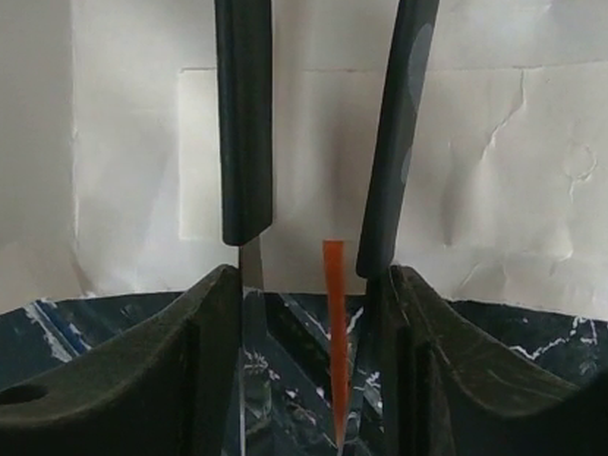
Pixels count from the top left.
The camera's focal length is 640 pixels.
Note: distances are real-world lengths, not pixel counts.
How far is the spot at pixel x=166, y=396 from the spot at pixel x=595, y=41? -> Estimated: 12.7 cm.
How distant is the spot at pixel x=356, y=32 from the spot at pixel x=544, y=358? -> Approximately 10.3 cm.
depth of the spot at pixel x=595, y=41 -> 14.7 cm, roughly.
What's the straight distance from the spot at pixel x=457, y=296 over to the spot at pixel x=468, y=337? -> It comes to 8.4 cm.
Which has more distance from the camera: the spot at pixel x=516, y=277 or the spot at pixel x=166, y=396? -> I think the spot at pixel x=516, y=277.
